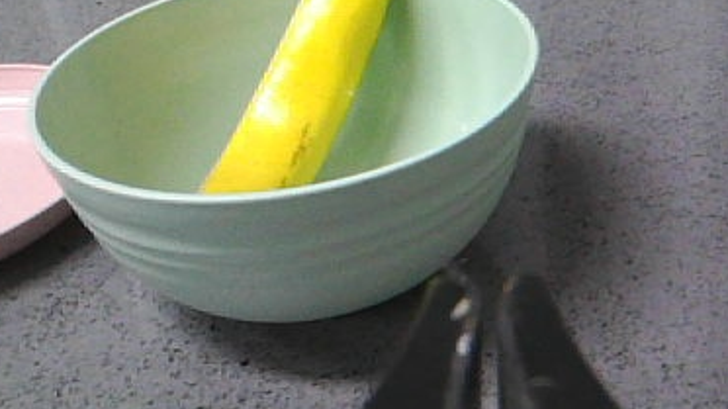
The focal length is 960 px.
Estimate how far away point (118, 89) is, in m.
0.417
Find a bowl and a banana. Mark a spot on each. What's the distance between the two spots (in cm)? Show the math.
Bowl: pixel (139, 106), depth ≈ 42.7 cm
Banana: pixel (282, 139), depth ≈ 40.9 cm
Offset across the image ≈ 6.8 cm
Depth offset = 42.7 - 40.9 = 1.8 cm
Total distance = sqrt(offset across the image^2 + depth offset^2) = sqrt(6.8^2 + 1.8^2) = 7.0 cm
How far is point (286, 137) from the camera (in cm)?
41.0
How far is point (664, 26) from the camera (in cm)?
61.0
